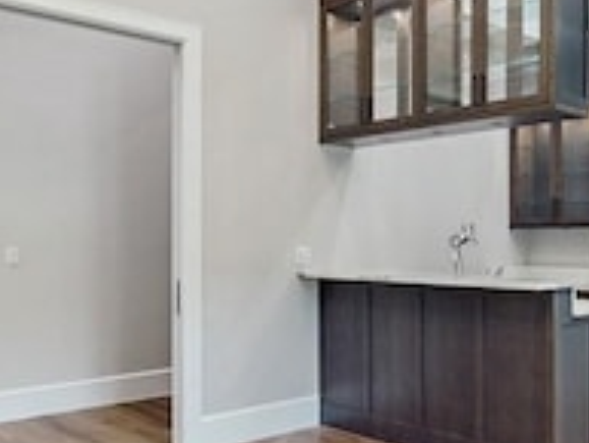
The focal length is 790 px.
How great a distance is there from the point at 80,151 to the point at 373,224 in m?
2.19

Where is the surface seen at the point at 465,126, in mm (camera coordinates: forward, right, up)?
(4232, 959, 515)

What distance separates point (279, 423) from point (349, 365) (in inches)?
21.6

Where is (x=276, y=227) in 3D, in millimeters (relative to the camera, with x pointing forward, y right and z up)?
(4869, -77, -41)

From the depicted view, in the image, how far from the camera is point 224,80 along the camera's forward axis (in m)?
4.65

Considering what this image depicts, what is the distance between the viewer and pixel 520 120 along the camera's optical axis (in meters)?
4.01

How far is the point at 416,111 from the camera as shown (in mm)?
4359

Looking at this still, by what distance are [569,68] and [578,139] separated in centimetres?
242

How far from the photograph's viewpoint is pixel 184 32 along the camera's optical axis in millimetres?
4461

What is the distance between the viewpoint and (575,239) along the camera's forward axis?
6231 millimetres

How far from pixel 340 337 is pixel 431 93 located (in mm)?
1633

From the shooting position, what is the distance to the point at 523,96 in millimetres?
3802

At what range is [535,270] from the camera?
647 cm

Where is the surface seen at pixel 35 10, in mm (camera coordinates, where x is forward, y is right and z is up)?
(3967, -1205, 1003)

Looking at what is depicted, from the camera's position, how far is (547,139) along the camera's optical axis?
243 inches

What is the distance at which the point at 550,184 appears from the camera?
6.14 meters
